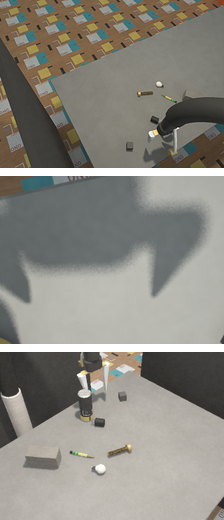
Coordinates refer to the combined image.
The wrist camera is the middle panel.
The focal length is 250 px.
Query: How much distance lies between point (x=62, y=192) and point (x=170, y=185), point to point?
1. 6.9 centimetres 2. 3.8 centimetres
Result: 1
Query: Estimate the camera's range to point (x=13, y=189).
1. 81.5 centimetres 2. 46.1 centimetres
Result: 1
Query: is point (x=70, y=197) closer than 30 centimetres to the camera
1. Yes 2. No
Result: 1
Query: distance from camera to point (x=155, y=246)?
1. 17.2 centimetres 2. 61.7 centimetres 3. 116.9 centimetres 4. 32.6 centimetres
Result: 1
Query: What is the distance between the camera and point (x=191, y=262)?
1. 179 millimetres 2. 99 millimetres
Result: 1
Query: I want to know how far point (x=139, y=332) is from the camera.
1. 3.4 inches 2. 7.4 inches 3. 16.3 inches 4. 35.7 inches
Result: 2
